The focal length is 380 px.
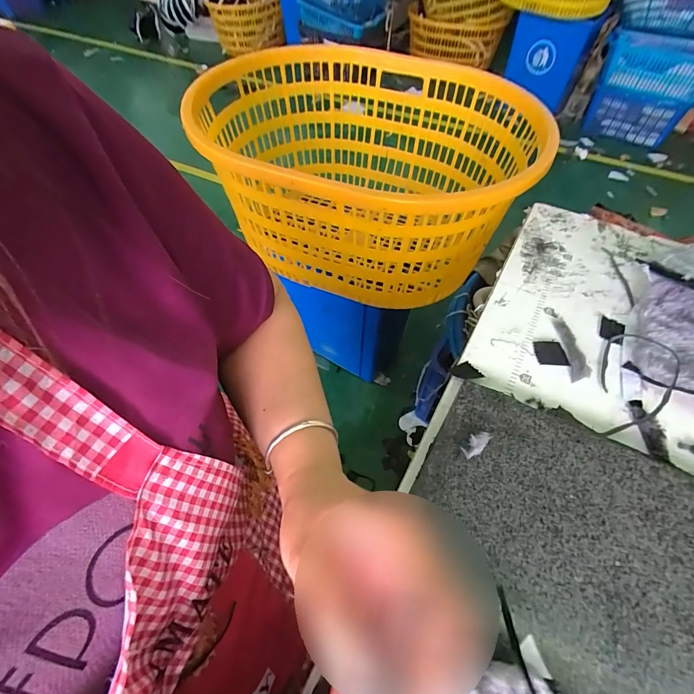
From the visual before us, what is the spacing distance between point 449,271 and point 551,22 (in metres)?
2.153

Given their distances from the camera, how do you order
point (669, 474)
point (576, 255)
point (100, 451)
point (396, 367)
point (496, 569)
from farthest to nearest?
point (396, 367) → point (576, 255) → point (669, 474) → point (496, 569) → point (100, 451)

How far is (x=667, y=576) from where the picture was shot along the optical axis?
26.8 centimetres

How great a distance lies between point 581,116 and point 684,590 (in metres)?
2.782

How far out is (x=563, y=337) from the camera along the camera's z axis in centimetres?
40.1

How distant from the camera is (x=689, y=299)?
40.0 cm

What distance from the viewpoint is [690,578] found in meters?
0.268

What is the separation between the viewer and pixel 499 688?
20.2 centimetres

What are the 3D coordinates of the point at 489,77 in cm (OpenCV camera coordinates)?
(27.5, -52.3, 73.1)

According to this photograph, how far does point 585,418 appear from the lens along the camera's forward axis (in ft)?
1.156

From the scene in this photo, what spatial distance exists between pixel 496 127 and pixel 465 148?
7.9 centimetres

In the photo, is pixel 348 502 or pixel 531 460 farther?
pixel 531 460

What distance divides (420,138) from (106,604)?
958 millimetres

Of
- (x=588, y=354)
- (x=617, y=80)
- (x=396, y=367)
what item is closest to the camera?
(x=588, y=354)

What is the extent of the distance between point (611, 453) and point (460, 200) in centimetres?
34.3

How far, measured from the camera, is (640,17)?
1.816 metres

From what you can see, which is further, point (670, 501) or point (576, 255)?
point (576, 255)

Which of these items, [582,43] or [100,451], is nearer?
[100,451]

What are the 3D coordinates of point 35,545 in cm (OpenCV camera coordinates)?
(-14.3, 9.1, 17.3)

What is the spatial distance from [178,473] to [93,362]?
74mm

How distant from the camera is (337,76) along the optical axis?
88.6 cm

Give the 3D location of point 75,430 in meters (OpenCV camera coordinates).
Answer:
(-0.120, 0.037, 0.167)

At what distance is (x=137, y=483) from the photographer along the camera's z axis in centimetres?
18.9
